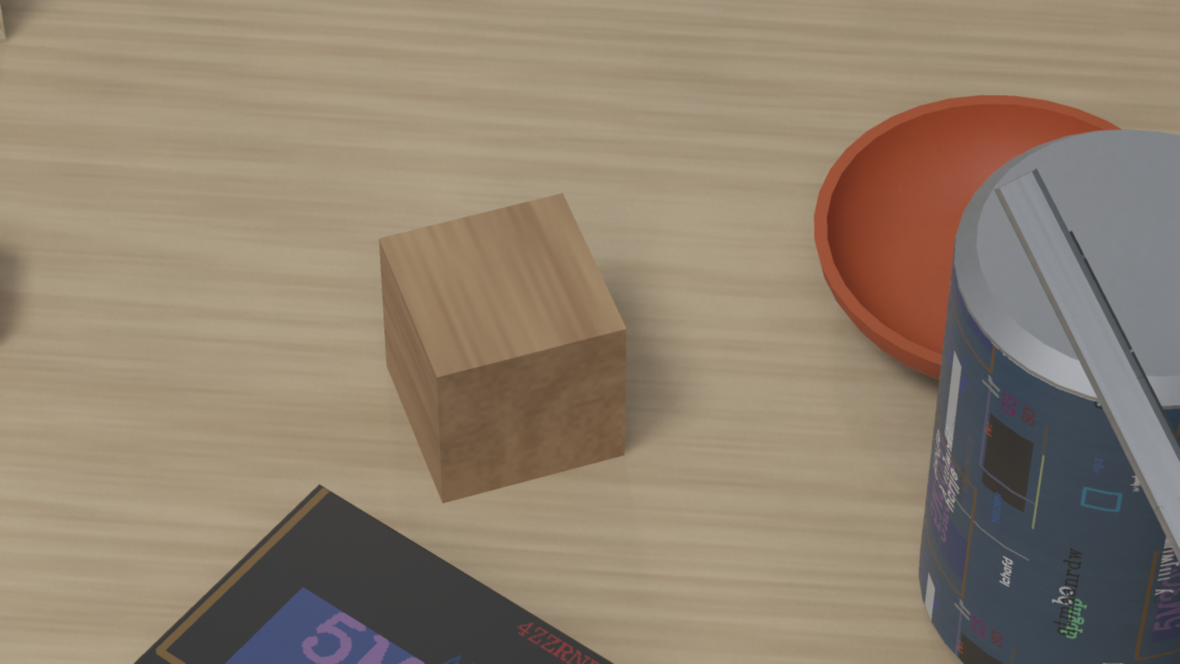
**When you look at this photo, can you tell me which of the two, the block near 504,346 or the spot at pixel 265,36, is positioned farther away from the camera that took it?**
The spot at pixel 265,36

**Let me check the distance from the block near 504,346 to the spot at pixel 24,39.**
7.5 in

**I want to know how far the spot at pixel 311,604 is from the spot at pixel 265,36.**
8.0 in

